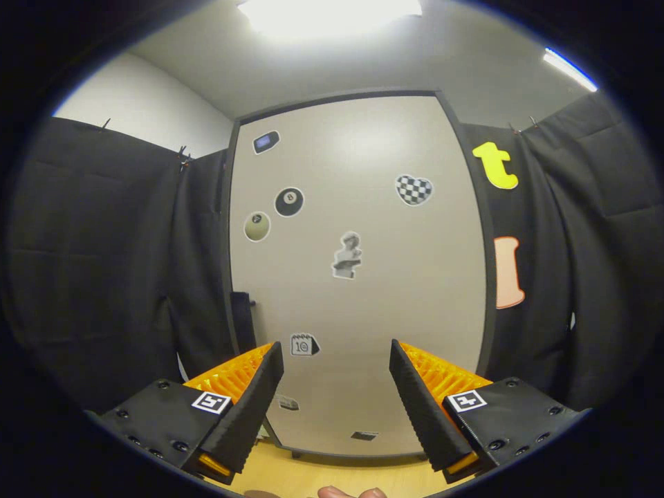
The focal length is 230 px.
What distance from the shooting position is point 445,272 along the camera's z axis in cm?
24.9

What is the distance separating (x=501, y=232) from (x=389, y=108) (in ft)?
2.710

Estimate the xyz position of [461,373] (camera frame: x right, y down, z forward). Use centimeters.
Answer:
(6.6, 7.2, 8.2)

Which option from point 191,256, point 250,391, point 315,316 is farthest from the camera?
point 191,256

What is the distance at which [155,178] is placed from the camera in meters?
0.925

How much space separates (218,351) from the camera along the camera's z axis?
86.8 centimetres

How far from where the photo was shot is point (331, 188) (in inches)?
11.42

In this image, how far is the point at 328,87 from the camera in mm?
1975

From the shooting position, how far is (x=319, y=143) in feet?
0.985

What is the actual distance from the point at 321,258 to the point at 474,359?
277 millimetres

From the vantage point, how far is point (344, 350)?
10.74 inches

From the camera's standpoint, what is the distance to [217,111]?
77.94 inches

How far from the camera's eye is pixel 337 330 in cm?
27.7

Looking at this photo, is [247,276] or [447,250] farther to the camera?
[247,276]

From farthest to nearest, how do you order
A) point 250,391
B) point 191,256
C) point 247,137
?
1. point 191,256
2. point 247,137
3. point 250,391

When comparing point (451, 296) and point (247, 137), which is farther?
point (247, 137)

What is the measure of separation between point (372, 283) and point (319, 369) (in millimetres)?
167

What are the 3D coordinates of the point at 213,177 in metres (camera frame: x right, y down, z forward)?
(-0.646, -0.446, 1.023)

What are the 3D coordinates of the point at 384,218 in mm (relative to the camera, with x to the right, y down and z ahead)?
(67, -43, 271)

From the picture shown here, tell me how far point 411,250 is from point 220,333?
0.992 m

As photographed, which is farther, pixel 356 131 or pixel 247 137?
pixel 247 137

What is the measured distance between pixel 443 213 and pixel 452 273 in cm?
8.7

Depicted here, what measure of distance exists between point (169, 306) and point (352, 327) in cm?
107.8
